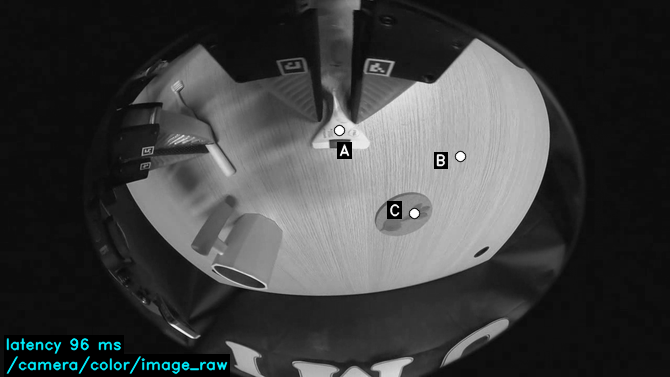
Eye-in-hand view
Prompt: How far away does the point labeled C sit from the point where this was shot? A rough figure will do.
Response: 216 mm.

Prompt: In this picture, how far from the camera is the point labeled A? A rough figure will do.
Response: 146 mm.

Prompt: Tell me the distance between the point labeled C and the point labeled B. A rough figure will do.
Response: 109 mm.

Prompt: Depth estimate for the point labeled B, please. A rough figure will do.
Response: 165 mm.

